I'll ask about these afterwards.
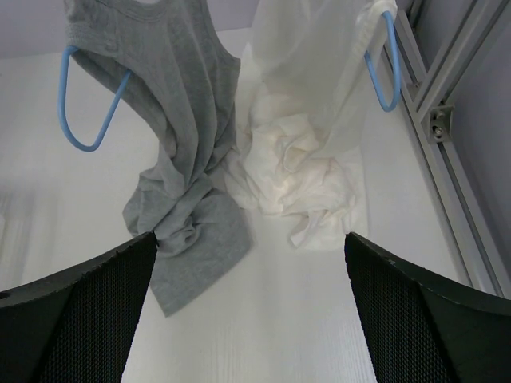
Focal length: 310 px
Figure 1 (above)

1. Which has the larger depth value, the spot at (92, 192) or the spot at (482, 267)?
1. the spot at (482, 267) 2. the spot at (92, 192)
2. the spot at (92, 192)
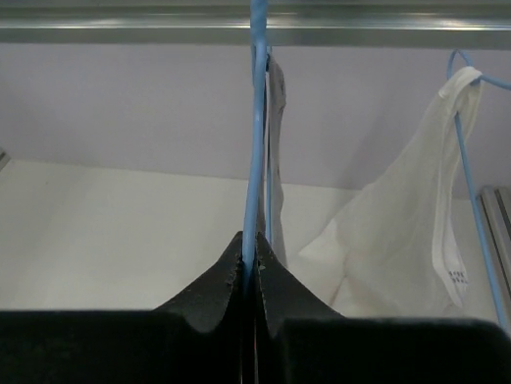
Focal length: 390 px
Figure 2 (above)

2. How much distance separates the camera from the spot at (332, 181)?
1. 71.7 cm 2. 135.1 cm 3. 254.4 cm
1. 71.7 cm
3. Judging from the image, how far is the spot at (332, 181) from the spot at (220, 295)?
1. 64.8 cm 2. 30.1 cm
1. 64.8 cm
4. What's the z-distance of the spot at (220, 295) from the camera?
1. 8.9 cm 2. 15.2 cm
1. 8.9 cm
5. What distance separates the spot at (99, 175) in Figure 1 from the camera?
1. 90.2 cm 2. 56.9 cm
2. 56.9 cm
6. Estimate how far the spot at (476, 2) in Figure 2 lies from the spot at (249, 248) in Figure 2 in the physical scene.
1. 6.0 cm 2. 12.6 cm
2. 12.6 cm
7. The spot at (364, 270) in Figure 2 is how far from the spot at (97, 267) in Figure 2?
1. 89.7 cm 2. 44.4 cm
2. 44.4 cm
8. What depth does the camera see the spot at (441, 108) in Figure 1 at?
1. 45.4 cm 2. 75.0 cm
1. 45.4 cm
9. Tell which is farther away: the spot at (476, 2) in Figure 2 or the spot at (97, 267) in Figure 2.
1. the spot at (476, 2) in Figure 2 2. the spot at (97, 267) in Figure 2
2. the spot at (97, 267) in Figure 2
